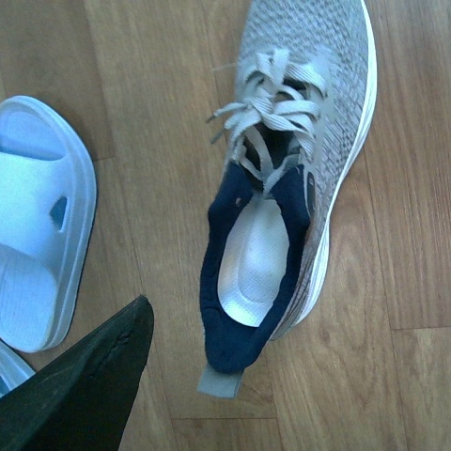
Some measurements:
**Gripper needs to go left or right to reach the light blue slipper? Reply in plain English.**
To center on the light blue slipper, the arm must translate left.

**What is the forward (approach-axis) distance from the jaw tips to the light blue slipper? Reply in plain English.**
Counting only the direction the gripper points, the light blue slipper is ahead of the jaw tips by 18.8cm.

